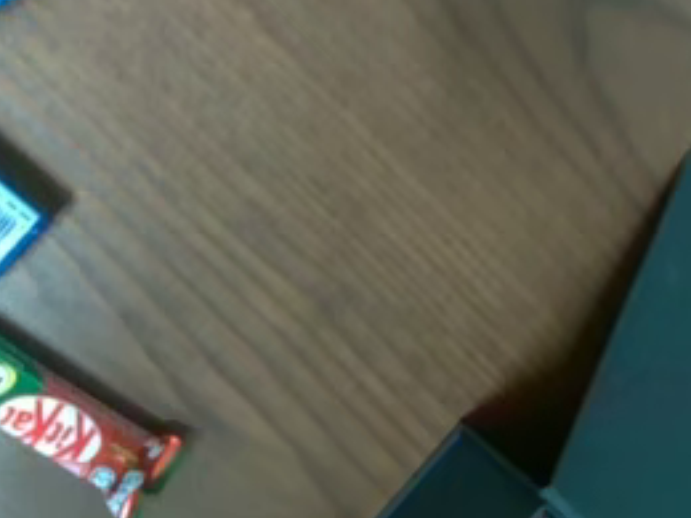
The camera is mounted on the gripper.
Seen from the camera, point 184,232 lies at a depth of 358 mm.
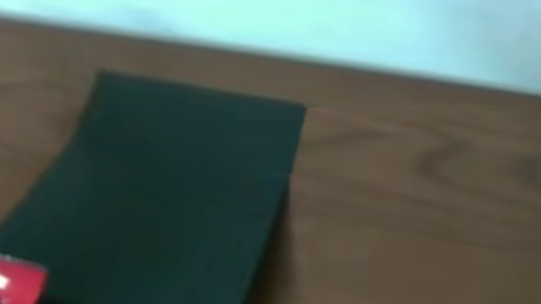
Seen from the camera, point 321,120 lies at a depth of 629 mm.
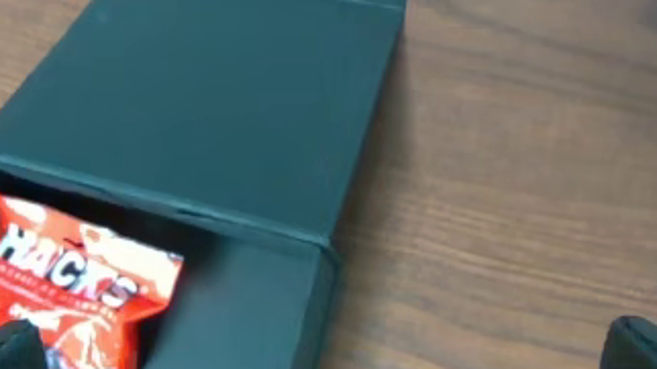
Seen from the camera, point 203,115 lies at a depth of 365 mm.
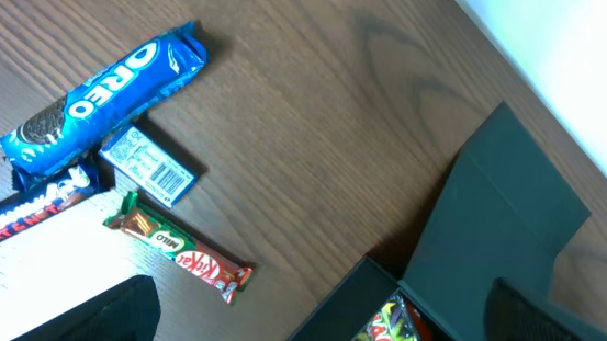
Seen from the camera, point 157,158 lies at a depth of 320 mm.
